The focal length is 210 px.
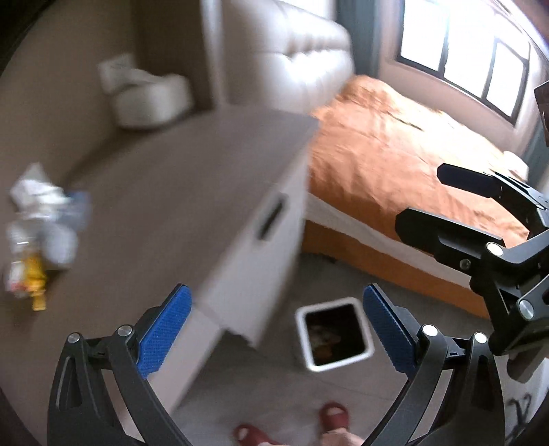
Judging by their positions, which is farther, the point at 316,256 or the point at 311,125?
the point at 316,256

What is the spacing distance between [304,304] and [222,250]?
820 millimetres

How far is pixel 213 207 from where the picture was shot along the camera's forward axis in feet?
0.640

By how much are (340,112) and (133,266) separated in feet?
3.696

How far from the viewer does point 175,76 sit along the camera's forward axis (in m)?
0.290

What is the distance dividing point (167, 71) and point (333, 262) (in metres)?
1.021

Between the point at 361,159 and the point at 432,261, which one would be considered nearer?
the point at 432,261

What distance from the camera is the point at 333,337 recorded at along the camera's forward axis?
70.3 cm

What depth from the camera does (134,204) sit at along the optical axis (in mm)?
199

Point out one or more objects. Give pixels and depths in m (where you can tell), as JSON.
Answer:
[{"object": "white square bin", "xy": [334, 337], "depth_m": 0.703}, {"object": "orange cover", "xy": [405, 164], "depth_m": 0.692}, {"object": "window", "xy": [473, 51]}]

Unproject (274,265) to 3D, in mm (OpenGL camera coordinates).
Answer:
(1, -75, -428)

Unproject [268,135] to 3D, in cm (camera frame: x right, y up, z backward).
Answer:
(-0.8, 13.3, -28.0)

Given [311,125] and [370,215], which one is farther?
[370,215]

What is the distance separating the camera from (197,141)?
277mm

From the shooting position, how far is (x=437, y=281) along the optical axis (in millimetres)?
630

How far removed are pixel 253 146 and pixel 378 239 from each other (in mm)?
529

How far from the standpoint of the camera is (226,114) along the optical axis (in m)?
0.336

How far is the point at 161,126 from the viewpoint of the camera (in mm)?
322
